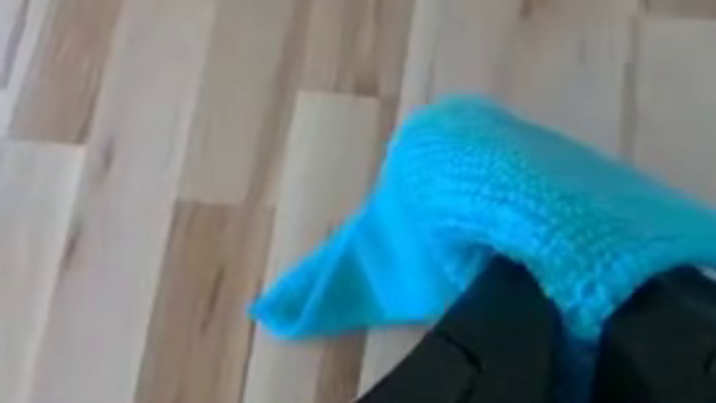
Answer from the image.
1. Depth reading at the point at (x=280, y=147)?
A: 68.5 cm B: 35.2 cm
B
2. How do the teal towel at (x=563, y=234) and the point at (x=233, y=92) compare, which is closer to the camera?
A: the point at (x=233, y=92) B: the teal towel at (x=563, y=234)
B
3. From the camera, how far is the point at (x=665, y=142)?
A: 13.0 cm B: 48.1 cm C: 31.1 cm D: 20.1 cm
C
